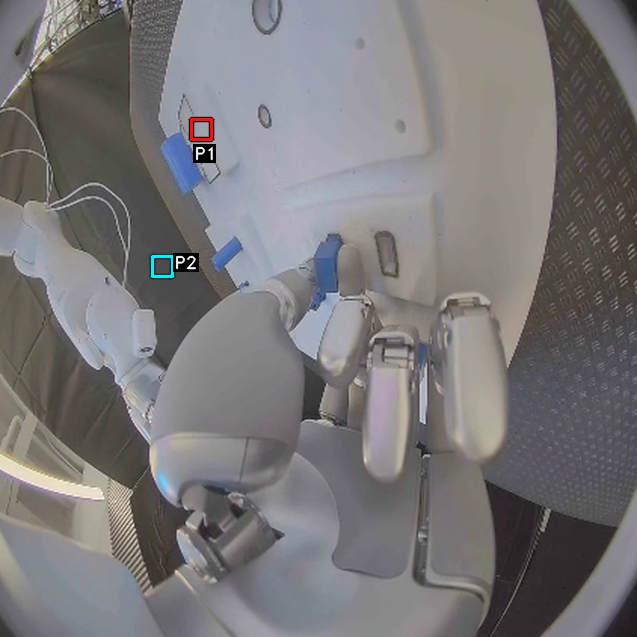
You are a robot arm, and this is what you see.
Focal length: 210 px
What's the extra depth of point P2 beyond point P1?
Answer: 0.733 m
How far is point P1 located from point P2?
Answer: 1.025 m
